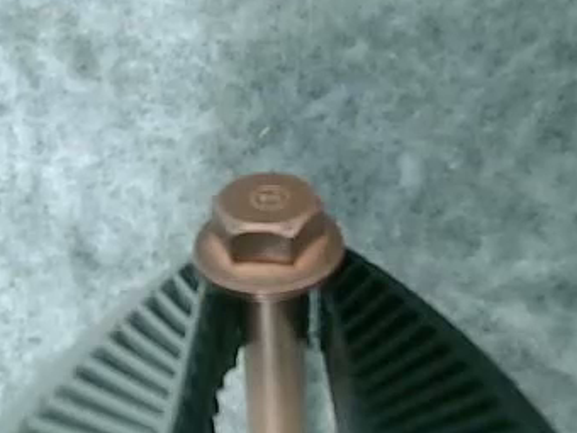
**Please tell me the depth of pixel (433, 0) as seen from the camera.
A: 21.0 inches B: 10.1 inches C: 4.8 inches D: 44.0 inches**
C

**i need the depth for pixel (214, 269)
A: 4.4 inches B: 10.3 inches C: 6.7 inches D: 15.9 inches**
A

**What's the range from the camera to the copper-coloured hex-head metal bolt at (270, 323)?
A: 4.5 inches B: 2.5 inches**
A

